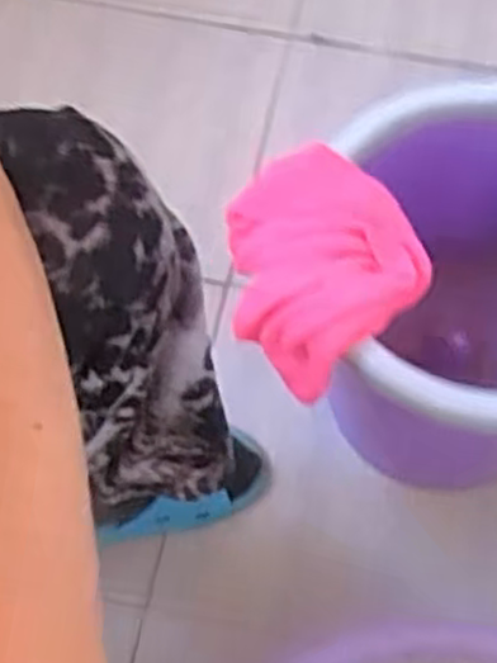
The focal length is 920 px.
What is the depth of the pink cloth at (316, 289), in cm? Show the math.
Endpoints: (235, 337), (386, 187)
True size ≈ 13.6 cm
Apparent size = √((386 − 235)² + (337 − 187)²) = 213 px
Depth = focal length × true size / apparent size = 920 × 13.6 / 213 = 58.7 cm
